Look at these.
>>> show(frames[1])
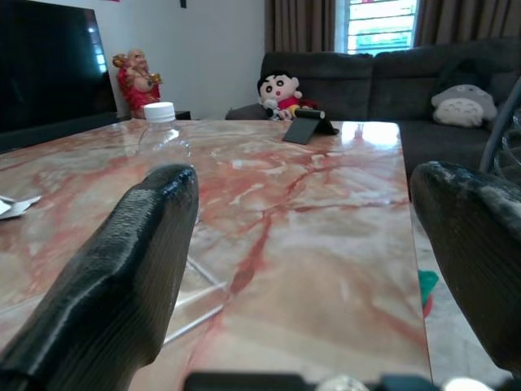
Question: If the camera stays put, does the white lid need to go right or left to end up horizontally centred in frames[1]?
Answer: right

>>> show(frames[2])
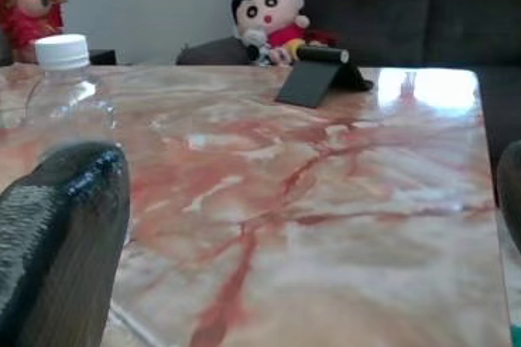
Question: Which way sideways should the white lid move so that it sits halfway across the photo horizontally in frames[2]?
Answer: right

